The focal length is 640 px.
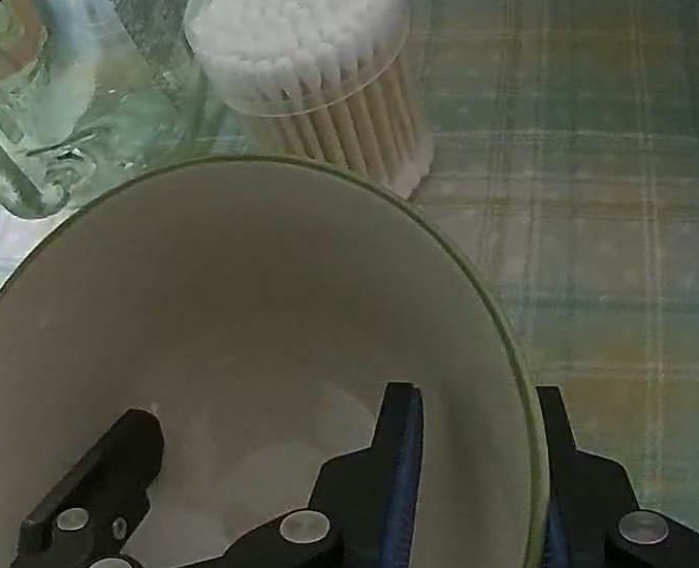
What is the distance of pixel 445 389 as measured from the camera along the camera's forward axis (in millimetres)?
116

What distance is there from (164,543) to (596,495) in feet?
0.39

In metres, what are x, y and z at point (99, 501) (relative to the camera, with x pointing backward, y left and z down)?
(-0.125, 0.055, 0.046)

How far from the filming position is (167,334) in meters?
0.15

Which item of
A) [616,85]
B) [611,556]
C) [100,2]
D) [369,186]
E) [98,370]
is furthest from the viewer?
[616,85]

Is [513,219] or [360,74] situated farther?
[513,219]

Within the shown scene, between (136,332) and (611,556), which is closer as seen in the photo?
(611,556)

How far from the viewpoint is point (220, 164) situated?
0.13m

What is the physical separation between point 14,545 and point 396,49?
5.83 inches

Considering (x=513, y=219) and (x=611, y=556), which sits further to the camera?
(x=513, y=219)

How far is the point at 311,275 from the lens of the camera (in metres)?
0.13

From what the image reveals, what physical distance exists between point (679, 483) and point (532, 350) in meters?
0.05

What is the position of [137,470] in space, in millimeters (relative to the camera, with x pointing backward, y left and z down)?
(-135, 49, 42)

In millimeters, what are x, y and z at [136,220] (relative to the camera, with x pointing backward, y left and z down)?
(-136, 48, -13)

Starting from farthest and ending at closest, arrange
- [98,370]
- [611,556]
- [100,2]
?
[100,2] > [98,370] > [611,556]

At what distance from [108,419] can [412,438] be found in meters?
0.08

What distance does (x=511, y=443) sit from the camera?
94mm

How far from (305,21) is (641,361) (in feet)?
0.40

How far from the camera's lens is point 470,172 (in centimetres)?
19.4

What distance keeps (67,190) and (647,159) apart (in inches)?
7.55

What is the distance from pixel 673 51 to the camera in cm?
19.1

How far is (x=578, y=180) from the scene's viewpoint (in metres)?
0.18

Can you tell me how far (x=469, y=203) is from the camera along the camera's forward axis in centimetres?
18.9
